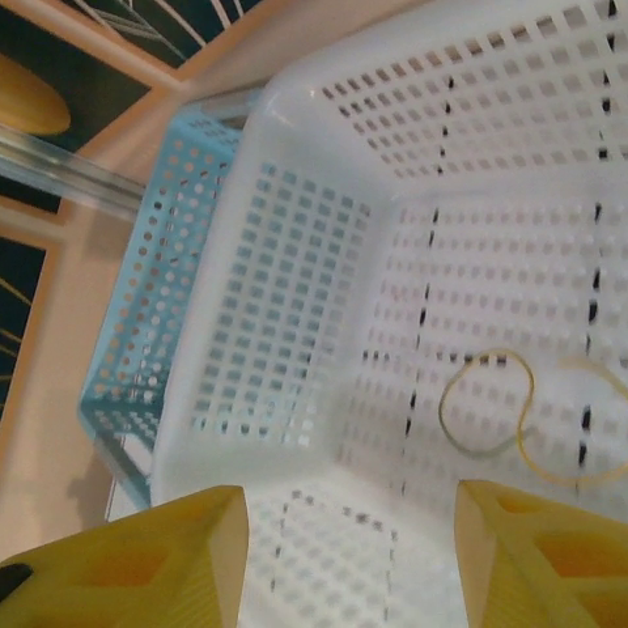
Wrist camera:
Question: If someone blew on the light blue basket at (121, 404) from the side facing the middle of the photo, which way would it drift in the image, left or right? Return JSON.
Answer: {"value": "left"}

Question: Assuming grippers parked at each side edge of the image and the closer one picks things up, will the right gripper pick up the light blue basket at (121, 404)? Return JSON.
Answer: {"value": "no"}

